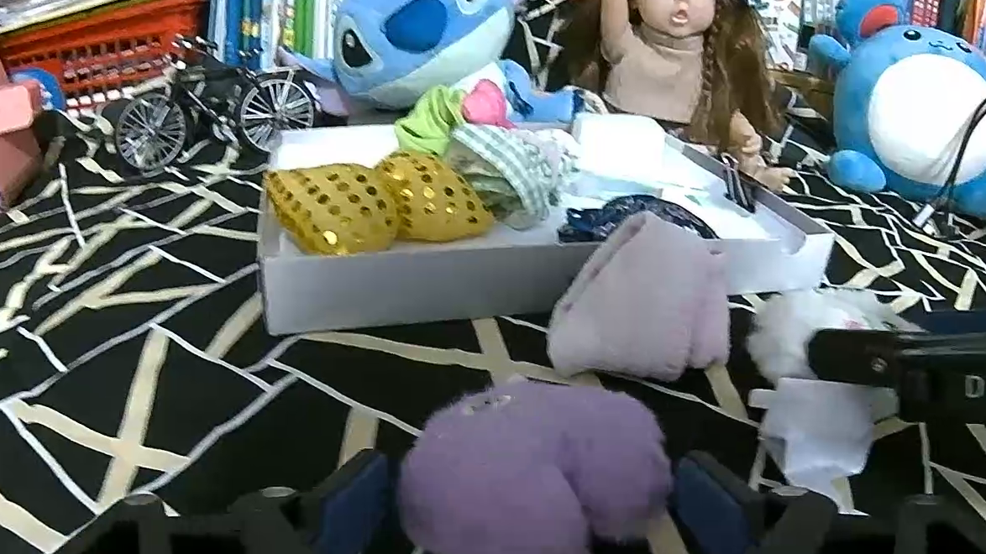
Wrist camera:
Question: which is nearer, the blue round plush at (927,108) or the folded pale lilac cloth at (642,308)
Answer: folded pale lilac cloth

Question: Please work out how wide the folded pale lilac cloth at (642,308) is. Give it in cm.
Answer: 6.4

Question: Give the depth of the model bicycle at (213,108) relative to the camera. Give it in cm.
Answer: 46.0

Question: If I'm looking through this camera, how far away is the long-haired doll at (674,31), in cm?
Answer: 48.3

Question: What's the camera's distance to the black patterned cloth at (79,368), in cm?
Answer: 21.2

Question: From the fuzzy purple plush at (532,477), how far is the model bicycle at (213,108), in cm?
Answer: 47.6

